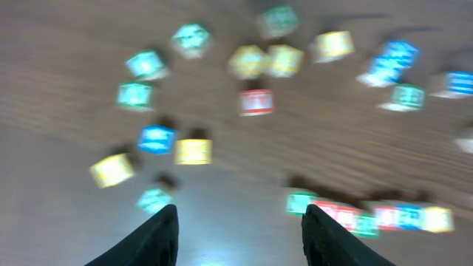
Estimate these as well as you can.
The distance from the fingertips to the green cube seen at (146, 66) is 25.8 centimetres.
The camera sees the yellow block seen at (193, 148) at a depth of 29.6 centimetres.
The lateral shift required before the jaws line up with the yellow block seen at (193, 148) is 5.5 centimetres left.
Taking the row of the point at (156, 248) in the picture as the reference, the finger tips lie above it.
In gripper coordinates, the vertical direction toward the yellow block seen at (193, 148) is down.
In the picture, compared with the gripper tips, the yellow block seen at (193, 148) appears higher.
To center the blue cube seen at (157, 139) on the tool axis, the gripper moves 9.9 centimetres left and 6.3 centimetres down.
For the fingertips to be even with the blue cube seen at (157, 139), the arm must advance 18.8 centimetres.
